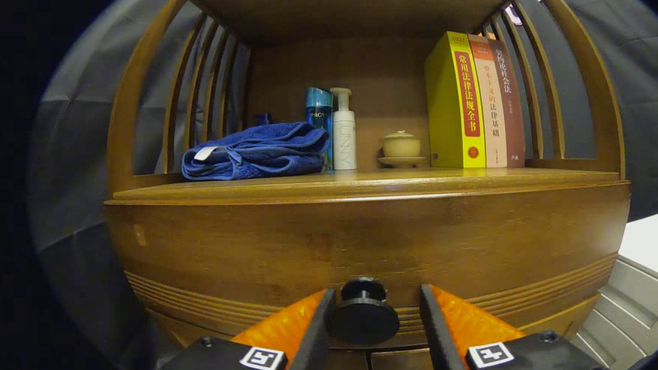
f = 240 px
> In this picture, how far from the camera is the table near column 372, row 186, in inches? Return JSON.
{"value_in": 6.3}
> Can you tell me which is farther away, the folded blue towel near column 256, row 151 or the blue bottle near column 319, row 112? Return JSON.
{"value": "blue bottle"}
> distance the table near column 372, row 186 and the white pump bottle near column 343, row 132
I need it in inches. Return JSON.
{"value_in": 14.1}
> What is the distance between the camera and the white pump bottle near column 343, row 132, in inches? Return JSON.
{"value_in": 19.5}
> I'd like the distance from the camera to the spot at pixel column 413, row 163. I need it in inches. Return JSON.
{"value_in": 17.9}
